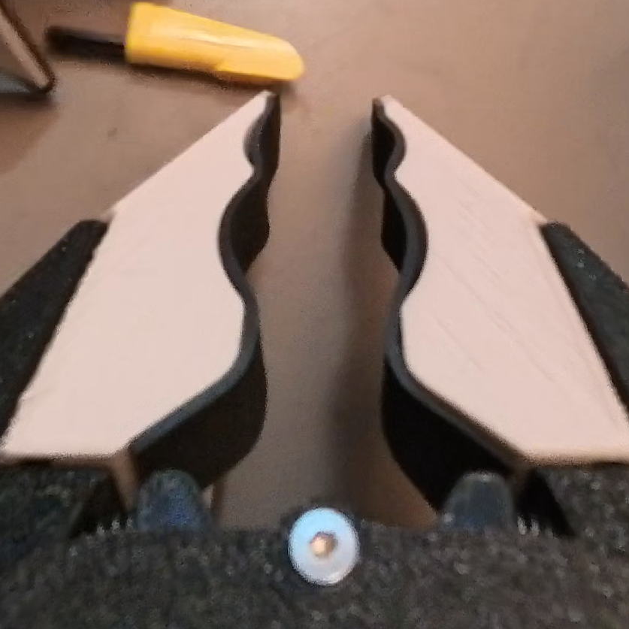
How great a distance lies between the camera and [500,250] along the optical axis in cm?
8.9

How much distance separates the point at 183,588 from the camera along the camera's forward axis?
0.187ft

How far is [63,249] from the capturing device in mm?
91

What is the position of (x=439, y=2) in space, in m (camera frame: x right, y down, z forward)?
(0.036, -0.088, 0.153)

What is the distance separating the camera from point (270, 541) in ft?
0.200

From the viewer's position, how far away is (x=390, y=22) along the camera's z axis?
151 millimetres

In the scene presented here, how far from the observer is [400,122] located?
4.59 inches

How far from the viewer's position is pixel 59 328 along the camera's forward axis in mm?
81

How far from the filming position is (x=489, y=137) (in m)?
0.156

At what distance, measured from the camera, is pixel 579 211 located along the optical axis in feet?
0.525
